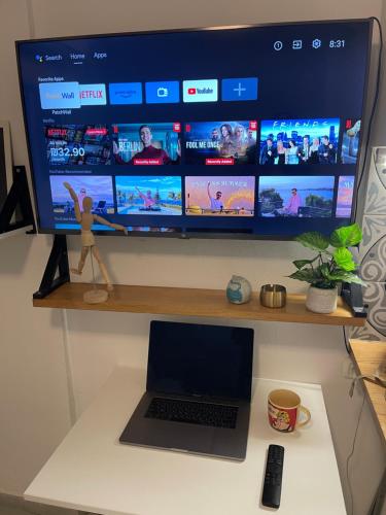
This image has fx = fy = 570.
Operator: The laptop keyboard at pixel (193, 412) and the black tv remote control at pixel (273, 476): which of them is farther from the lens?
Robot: the laptop keyboard
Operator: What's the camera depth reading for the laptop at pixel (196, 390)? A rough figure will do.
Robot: 1.7 m
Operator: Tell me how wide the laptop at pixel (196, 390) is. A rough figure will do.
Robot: 0.3 m
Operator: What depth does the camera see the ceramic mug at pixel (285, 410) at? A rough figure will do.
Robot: 1.5 m
